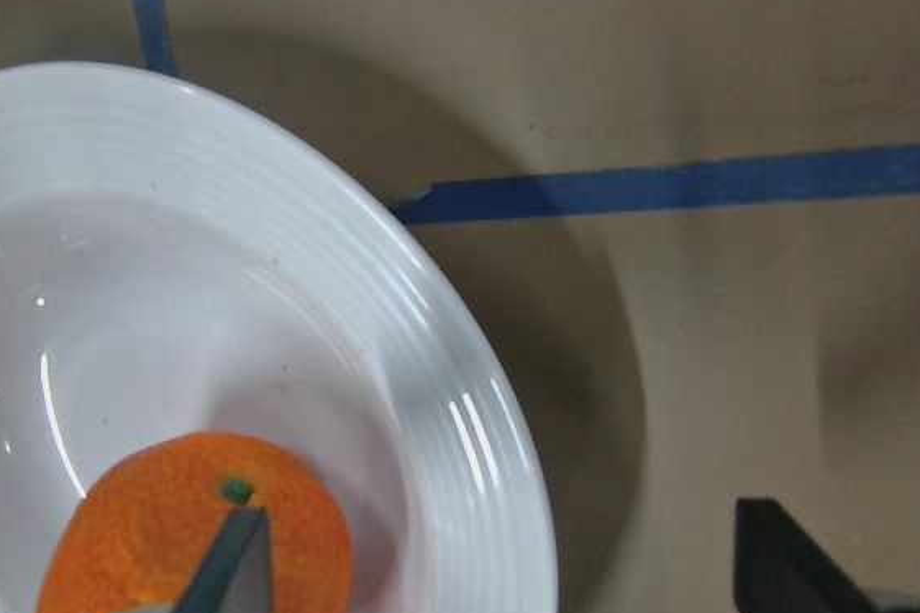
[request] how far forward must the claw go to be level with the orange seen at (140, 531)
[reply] 0.7 centimeters.
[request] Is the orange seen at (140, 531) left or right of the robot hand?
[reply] Left.
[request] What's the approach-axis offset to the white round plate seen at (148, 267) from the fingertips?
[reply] 4.5 centimeters.
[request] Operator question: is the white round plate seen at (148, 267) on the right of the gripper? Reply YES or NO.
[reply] NO.
